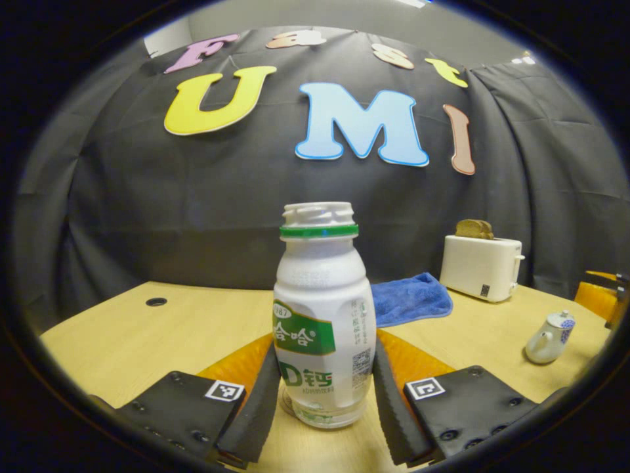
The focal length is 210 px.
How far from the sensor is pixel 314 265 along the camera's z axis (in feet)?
0.292

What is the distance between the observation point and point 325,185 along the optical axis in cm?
44.4

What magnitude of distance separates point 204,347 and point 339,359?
0.214 metres

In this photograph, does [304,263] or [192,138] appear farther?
[192,138]

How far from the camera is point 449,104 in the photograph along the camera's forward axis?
492mm

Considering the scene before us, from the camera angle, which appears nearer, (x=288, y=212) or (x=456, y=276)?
(x=288, y=212)

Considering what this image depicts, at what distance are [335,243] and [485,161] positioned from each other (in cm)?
77.0

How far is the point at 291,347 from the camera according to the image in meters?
0.088

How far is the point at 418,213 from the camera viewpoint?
474 millimetres

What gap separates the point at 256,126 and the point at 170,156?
23.1 centimetres

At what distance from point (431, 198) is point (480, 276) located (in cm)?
25.3

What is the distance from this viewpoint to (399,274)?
1.576 feet

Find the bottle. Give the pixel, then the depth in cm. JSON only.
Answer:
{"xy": [324, 315], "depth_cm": 8.3}

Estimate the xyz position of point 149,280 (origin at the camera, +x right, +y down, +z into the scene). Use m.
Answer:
(-0.456, 0.131, 0.439)

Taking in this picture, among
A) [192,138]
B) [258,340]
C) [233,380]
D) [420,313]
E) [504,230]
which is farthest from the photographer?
[504,230]

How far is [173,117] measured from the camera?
38.6cm

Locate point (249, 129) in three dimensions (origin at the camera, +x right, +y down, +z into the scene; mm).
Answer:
(-156, -282, 418)

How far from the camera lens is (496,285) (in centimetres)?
30.0
